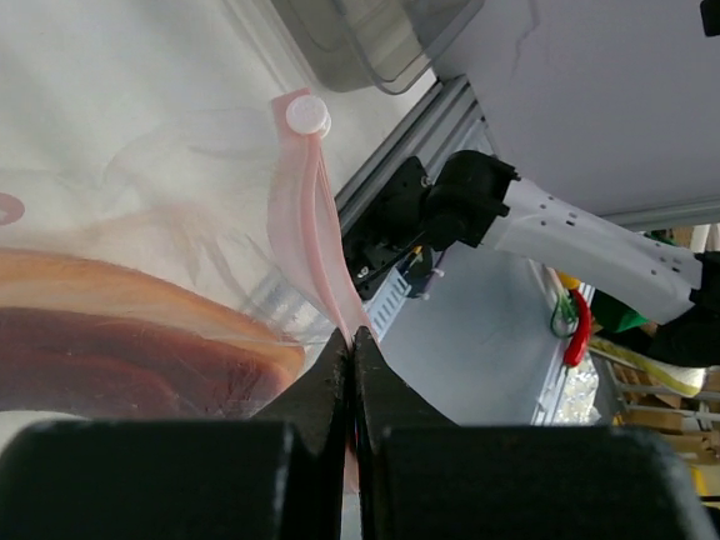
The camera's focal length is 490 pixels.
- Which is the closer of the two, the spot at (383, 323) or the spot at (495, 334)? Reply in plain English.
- The spot at (383, 323) is closer.
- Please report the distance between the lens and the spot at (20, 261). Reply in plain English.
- It's about 31.1 centimetres away.
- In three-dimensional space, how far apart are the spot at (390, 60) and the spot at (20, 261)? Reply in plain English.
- That's roughly 36.9 centimetres.
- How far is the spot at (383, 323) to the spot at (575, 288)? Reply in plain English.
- That's roughly 54.7 centimetres.
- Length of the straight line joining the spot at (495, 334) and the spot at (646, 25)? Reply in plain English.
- Roughly 44.9 centimetres.
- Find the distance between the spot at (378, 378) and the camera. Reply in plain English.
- Somewhere near 10.1 centimetres.
